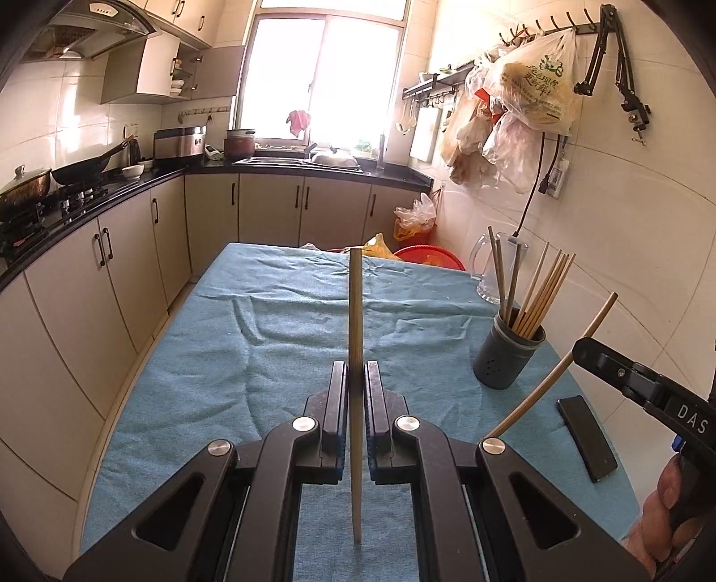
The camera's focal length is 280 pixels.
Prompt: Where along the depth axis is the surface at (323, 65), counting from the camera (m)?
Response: Measured from the camera, the surface at (323, 65) is 1.470 m away.

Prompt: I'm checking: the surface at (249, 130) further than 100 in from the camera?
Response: No

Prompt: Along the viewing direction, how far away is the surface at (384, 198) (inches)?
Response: The depth of the surface at (384, 198) is 58.0 in.

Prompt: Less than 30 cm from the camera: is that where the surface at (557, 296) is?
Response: No

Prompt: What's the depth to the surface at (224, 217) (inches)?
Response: In this image, the depth of the surface at (224, 217) is roughly 56.4 in.

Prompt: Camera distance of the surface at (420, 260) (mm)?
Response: From the lens, the surface at (420, 260) is about 1081 mm away.

